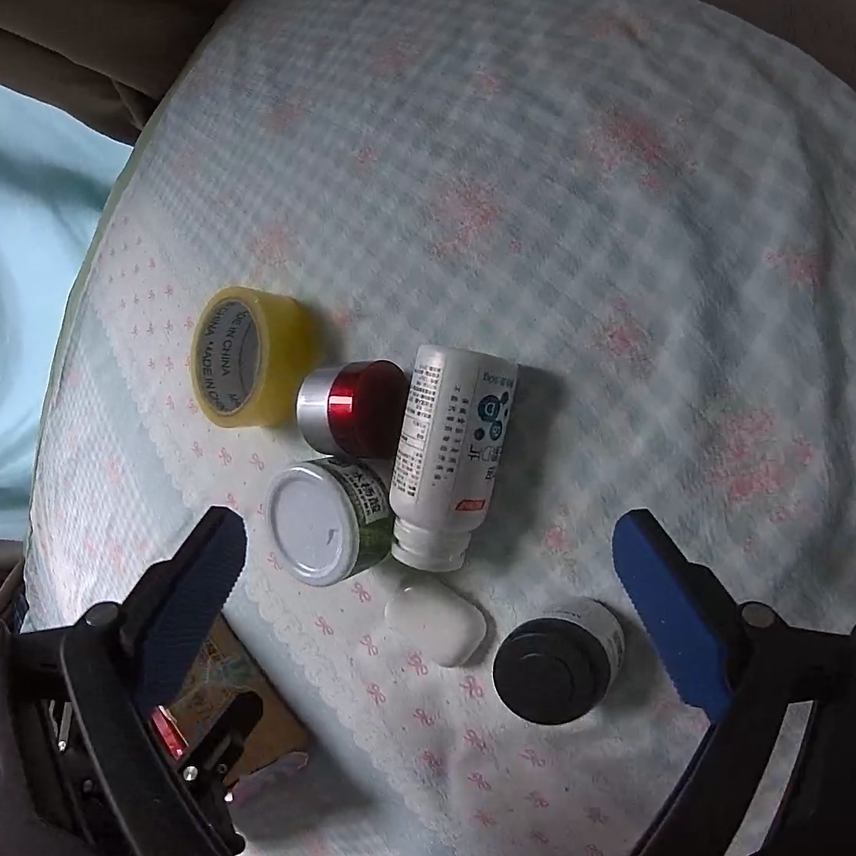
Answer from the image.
Q: narrower than 2 cm, the white plastic bottle seen at x=461, y=394? Return a boolean.
A: False
Q: Is the white plastic bottle seen at x=461, y=394 farther from the camera than the smooth white cap seen at x=426, y=613, or is it the other way around?
A: The smooth white cap
Q: Quick one: depth of the small black-lidded jar seen at x=555, y=666?
A: 16.3 cm
